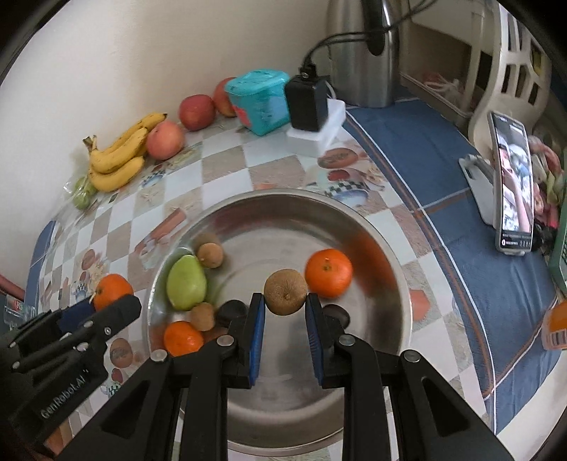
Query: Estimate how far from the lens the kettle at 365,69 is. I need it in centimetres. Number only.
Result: 25.5
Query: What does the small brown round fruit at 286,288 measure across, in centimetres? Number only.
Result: 2.4
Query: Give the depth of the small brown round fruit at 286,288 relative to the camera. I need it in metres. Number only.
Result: 0.115
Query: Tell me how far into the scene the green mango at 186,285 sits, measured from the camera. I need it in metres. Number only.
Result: 0.181
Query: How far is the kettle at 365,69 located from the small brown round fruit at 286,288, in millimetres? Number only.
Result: 368
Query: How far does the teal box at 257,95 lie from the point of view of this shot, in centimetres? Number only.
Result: 24.1
